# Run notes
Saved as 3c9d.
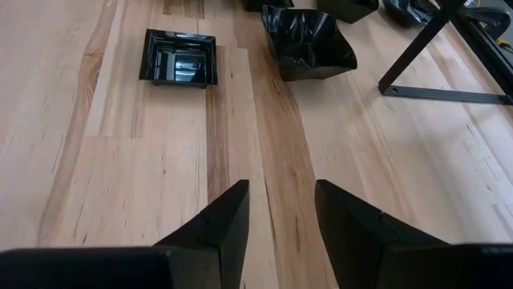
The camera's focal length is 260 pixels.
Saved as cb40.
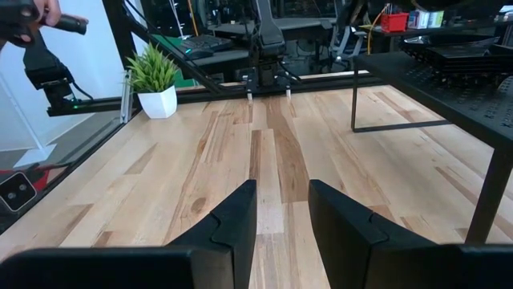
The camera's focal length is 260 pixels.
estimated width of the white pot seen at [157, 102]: 82 millimetres
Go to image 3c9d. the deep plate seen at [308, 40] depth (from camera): 291 millimetres
